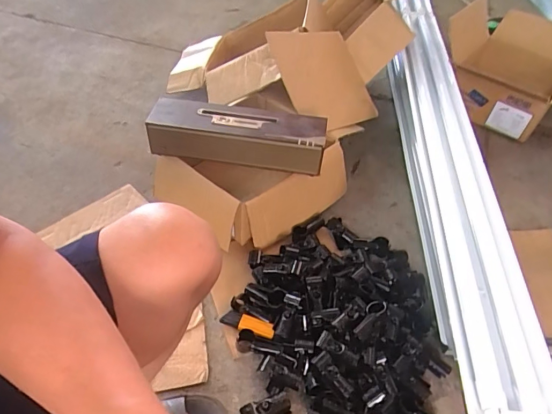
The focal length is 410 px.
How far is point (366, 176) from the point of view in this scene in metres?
1.165

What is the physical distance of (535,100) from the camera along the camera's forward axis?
1.264 meters

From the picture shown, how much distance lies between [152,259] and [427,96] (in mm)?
936

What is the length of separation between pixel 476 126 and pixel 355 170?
502mm

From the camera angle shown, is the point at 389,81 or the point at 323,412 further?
the point at 389,81

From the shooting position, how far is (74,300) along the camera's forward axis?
0.317m

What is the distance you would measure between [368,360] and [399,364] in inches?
2.56

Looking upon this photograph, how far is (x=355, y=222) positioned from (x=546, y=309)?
0.412 m

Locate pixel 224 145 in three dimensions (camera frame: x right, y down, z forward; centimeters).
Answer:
(-11.2, -13.3, 89.3)

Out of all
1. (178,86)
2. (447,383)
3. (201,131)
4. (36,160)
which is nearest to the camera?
(447,383)

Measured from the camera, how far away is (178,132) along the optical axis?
0.907 meters

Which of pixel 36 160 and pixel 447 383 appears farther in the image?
pixel 36 160

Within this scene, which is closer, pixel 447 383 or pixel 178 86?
pixel 447 383

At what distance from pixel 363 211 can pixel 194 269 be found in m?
0.717

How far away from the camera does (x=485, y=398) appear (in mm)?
555

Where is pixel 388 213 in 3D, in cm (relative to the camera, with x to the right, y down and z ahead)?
(27.7, 1.5, 103.8)

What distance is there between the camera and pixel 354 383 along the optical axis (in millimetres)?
707

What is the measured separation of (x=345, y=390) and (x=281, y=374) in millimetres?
111

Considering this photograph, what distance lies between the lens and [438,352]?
79.3cm

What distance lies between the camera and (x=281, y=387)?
28.07 inches

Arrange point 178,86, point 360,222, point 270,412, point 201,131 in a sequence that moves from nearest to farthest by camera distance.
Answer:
1. point 270,412
2. point 201,131
3. point 360,222
4. point 178,86

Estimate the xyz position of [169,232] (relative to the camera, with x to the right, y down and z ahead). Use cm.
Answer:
(-10.3, 2.5, 39.9)

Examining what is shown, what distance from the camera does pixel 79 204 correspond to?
1.025 meters
